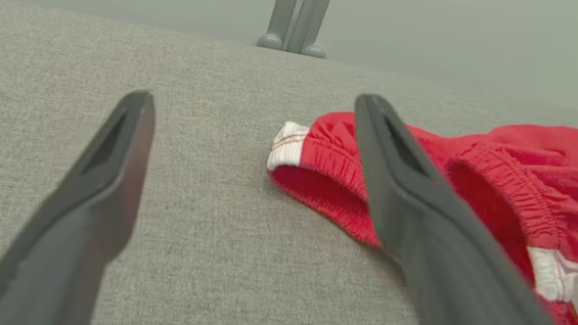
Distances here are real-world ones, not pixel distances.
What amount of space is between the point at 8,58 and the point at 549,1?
790mm

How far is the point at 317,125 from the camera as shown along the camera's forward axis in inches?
10.85

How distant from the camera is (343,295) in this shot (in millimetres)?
246

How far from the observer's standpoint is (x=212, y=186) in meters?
0.271

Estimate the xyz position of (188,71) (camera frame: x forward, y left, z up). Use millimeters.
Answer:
(360, 74, 68)

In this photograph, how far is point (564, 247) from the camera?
0.751 ft

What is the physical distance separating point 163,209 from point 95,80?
119 millimetres

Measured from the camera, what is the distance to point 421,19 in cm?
77.7

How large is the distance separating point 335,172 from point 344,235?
0.035m

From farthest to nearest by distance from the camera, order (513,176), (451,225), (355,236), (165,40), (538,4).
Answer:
1. (538,4)
2. (165,40)
3. (355,236)
4. (513,176)
5. (451,225)

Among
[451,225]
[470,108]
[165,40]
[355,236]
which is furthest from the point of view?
[470,108]

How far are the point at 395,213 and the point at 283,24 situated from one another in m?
0.705

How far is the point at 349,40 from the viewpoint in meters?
0.781

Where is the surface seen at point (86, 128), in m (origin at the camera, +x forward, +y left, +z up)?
(0.275, 0.115, 0.019)

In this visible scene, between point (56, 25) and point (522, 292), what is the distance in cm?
38.4

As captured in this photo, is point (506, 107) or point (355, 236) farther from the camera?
point (506, 107)

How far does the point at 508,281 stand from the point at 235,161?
0.755 ft

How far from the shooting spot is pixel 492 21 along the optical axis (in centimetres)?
79.9

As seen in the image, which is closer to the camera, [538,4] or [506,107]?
[506,107]

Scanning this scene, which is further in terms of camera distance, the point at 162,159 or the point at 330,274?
the point at 162,159

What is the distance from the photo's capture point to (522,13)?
0.798m

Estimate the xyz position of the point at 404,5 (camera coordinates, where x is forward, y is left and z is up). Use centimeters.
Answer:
(75.7, -17.8, 24.1)

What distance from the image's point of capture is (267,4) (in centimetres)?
72.9
